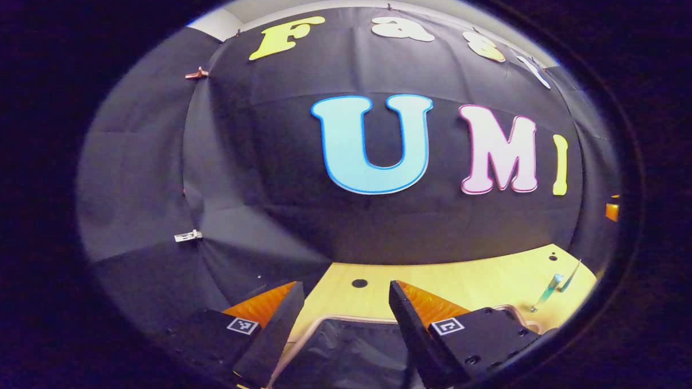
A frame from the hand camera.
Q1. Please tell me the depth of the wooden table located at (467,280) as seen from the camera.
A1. Roughly 17.1in.

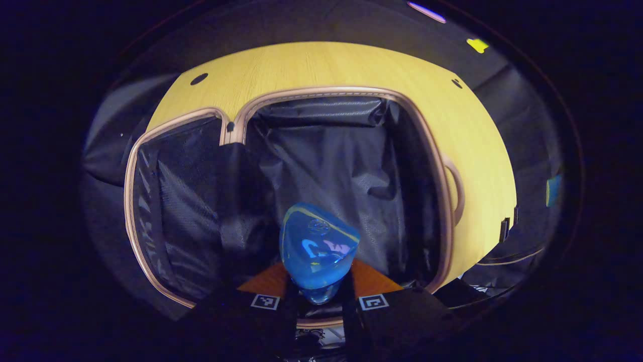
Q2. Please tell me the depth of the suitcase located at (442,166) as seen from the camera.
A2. Roughly 5.7in.

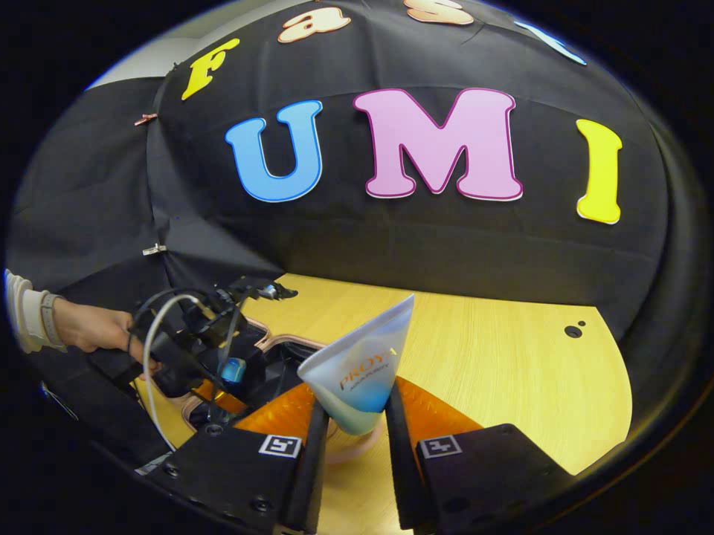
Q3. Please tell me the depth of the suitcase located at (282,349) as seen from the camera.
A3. Roughly 17.0in.

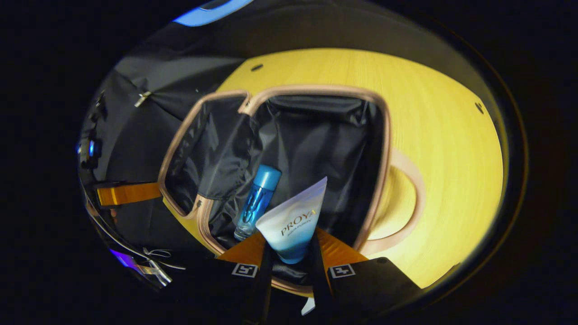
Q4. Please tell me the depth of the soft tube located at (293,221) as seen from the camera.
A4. Roughly 3.6in.

